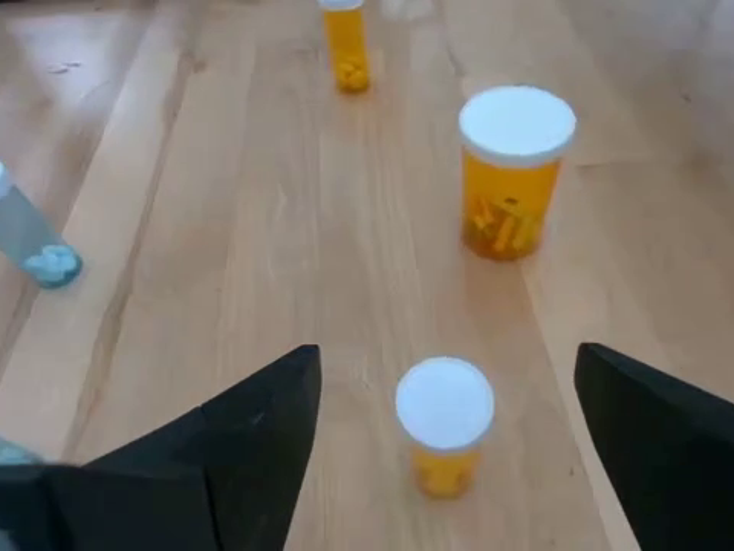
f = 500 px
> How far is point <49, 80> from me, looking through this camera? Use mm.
380 millimetres
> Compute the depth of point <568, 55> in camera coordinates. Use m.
0.329 metres
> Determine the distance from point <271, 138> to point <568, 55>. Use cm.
20.8 centimetres
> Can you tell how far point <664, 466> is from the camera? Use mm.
72 millimetres
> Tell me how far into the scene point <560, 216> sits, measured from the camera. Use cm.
24.3 centimetres
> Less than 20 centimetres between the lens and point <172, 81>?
No
